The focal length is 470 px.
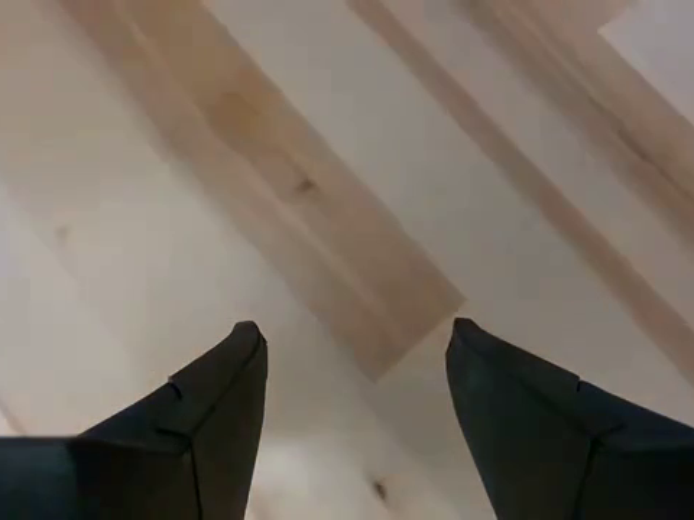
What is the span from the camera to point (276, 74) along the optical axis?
0.488ft

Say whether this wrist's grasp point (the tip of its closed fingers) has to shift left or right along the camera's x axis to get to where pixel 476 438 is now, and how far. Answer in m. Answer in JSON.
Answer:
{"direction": "right", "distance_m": 0.023}

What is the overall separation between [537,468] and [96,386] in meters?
0.124

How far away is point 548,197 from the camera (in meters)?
0.145

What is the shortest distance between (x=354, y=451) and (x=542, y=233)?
0.280ft

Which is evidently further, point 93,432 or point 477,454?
point 477,454

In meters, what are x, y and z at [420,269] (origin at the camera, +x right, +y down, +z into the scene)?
(0.022, 0.003, 0.142)

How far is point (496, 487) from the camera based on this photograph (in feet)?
0.277

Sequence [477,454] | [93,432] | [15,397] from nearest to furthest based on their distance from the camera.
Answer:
[93,432]
[477,454]
[15,397]

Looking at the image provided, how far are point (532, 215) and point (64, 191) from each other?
147 millimetres

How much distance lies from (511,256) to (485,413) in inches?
2.65

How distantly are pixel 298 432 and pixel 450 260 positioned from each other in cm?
6.8

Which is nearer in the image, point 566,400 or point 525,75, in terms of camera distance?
point 566,400

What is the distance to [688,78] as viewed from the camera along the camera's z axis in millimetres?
150

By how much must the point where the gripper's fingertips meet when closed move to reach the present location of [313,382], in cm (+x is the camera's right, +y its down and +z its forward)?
(-1.2, 1.6, 2.9)

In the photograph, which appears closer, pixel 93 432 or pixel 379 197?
pixel 93 432

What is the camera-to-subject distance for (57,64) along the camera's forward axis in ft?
0.487

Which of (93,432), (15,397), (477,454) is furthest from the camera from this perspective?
(15,397)

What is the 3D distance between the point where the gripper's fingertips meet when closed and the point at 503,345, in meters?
0.034

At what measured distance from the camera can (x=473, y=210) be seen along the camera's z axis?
145 millimetres

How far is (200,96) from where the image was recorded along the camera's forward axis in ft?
0.484

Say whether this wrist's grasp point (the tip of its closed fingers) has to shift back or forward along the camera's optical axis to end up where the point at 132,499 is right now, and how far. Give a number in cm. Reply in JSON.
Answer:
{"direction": "back", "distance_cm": 6.8}

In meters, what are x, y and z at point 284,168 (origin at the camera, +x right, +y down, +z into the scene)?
(-0.020, -0.029, 0.145)

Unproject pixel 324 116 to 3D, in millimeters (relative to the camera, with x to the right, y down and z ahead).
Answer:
(-7, -45, 147)

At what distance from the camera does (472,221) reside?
5.68 inches

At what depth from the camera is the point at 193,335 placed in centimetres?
13.9

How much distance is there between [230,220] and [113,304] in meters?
0.045
